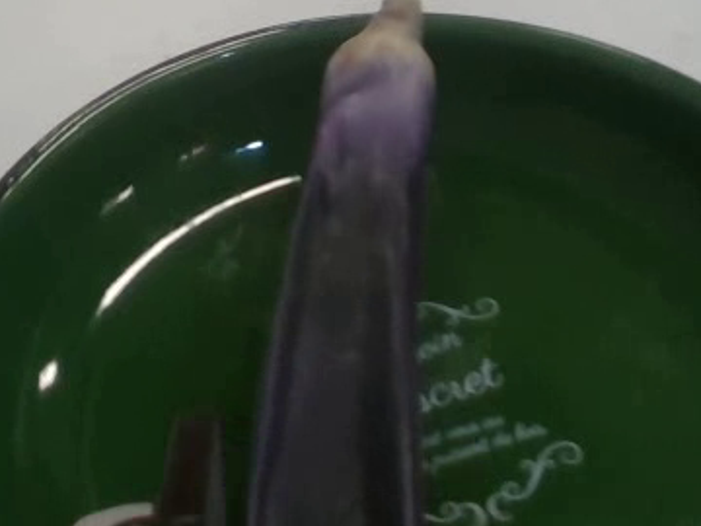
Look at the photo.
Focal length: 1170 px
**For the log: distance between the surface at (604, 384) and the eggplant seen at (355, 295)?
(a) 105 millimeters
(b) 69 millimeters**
(b) 69 millimeters

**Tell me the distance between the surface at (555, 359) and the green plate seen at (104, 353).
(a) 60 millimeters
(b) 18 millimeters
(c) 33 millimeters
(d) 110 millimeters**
(d) 110 millimeters

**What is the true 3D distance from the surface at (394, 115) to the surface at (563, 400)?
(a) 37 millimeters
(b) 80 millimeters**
(b) 80 millimeters

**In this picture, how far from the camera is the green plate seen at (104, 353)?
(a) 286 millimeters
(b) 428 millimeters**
(a) 286 millimeters

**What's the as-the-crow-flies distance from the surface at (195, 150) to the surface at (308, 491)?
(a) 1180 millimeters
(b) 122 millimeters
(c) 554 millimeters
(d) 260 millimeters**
(b) 122 millimeters

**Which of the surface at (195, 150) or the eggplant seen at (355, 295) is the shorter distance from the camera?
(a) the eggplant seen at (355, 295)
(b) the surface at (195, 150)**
(a) the eggplant seen at (355, 295)

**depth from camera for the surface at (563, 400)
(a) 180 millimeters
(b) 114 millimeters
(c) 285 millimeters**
(c) 285 millimeters

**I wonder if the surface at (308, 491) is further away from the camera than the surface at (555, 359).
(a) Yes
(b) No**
(b) No

